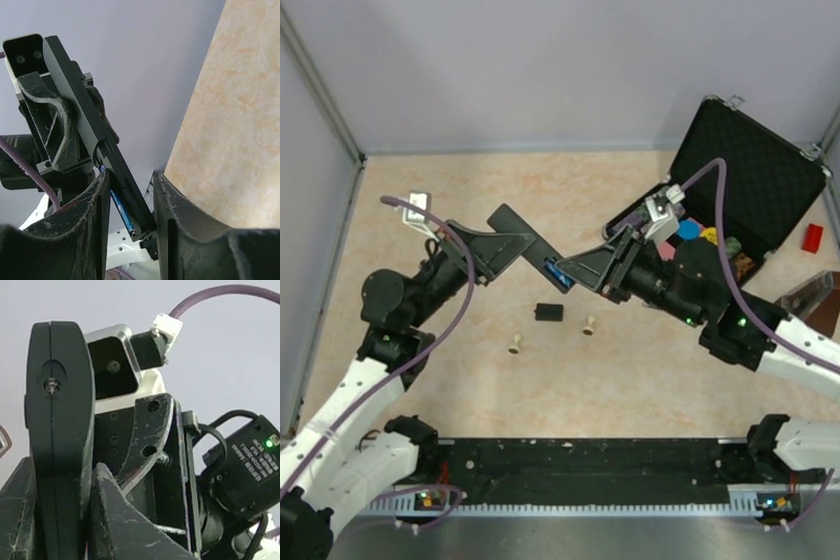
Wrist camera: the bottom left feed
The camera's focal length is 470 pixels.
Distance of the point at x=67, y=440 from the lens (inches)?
I'd say 3.8 in.
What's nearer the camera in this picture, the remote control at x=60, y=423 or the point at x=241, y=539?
The remote control at x=60, y=423, by the look of it.
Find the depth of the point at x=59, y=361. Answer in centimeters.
Its depth is about 9.7 cm.
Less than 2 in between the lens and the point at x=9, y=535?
No.
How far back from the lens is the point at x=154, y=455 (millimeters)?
I'd estimate 253 mm.
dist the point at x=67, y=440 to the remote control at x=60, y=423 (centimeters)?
Around 0.4 cm.
